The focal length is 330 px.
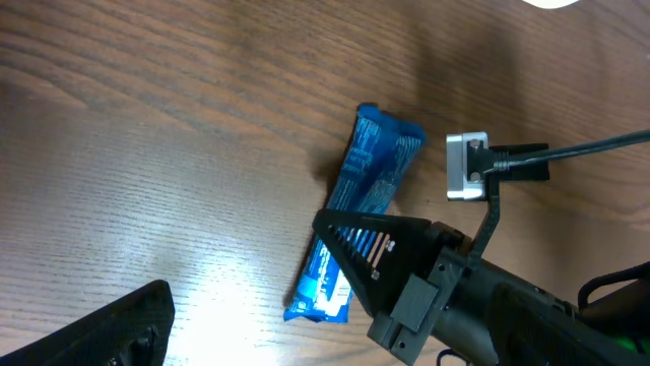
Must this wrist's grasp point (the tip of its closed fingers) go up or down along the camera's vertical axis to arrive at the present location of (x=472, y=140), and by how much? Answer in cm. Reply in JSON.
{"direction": "up", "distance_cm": 5.8}

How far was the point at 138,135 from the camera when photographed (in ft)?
0.790

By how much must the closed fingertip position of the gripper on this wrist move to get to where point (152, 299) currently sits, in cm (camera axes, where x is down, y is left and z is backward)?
(-0.2, 4.7, 0.5)

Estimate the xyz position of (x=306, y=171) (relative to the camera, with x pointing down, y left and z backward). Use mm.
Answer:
(-11, 18, -282)

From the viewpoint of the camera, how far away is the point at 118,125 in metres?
0.236

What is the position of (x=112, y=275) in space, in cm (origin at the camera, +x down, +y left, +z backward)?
(7.2, 17.0, -25.8)

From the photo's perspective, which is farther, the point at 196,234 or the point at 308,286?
the point at 308,286

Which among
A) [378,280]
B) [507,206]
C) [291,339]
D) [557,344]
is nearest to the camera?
[557,344]

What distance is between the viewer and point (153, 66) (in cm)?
23.4

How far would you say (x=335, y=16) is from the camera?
26.0 cm

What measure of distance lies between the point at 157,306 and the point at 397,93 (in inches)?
9.87

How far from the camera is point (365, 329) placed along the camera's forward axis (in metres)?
0.336

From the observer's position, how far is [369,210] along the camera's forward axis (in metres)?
0.286

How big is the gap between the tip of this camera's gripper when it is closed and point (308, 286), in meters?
0.206

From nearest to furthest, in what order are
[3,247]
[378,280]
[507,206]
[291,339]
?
[378,280] < [3,247] < [291,339] < [507,206]

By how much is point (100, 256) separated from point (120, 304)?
216mm

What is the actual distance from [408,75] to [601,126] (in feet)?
0.809

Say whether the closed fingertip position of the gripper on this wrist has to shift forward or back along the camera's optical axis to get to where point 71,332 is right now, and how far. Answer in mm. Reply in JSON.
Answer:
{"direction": "back", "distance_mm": 29}

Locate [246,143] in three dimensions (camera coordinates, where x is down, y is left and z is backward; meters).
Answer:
(-0.032, 0.065, -0.263)

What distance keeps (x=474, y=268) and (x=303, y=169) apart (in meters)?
0.154

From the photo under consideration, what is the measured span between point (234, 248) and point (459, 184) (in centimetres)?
18.8

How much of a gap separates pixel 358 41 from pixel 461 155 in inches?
5.42

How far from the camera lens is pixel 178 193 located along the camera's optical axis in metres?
0.258

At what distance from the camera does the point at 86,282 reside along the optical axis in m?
0.254

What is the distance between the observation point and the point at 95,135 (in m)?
0.233

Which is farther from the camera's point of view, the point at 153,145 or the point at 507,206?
the point at 507,206

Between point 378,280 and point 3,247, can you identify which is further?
point 3,247
